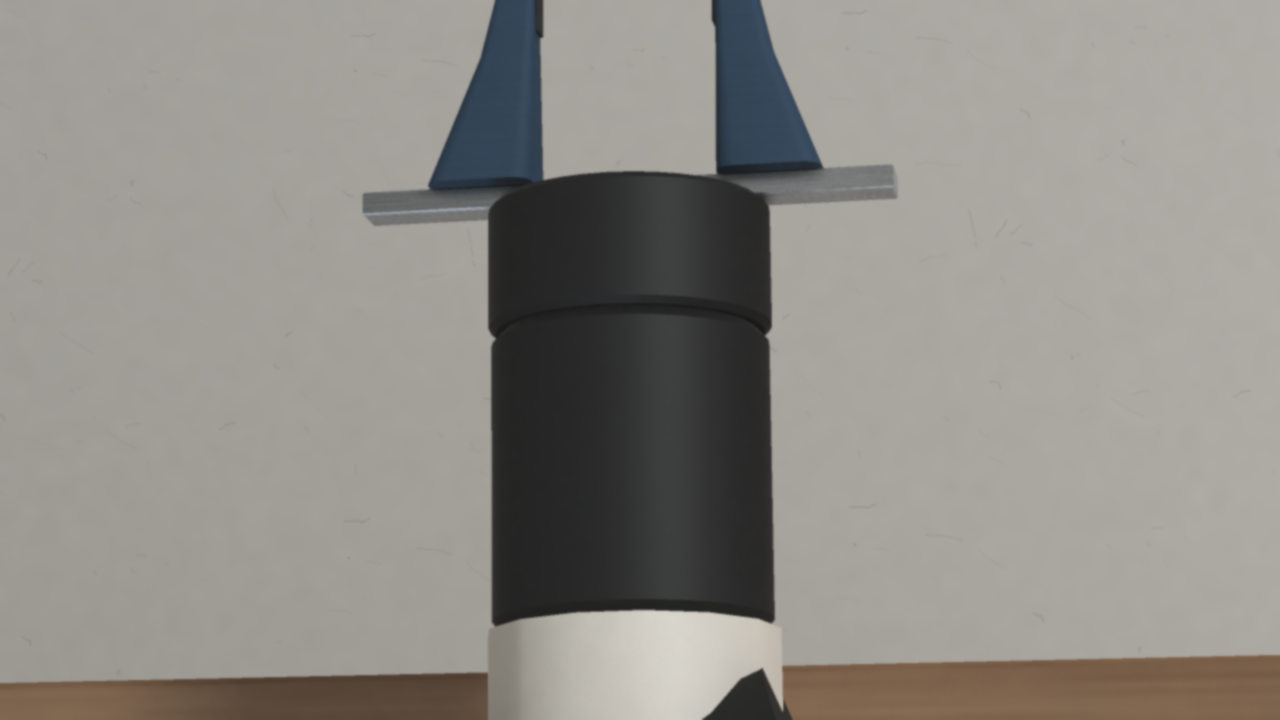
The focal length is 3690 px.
what's the real distance the surface at (442,429) to the surface at (913,315)
Give it in m.
~0.23 m.
What's the as-the-crow-flies distance from the surface at (553,75) to the surface at (738,123) in m?
~0.91 m.
Distance of the surface at (442,429) from the lens in m?
~1.79 m.
